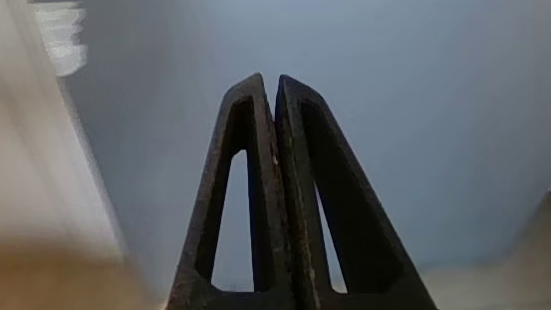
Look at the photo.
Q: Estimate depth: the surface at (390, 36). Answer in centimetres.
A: 62.7 centimetres.
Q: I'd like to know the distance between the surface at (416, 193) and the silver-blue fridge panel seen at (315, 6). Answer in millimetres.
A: 400 millimetres.
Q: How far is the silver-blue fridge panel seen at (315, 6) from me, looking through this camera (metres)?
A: 0.579 metres.
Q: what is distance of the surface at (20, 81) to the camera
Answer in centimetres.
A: 72.1 centimetres.
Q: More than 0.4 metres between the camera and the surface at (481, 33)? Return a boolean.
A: True
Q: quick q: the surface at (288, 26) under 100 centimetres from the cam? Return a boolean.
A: True
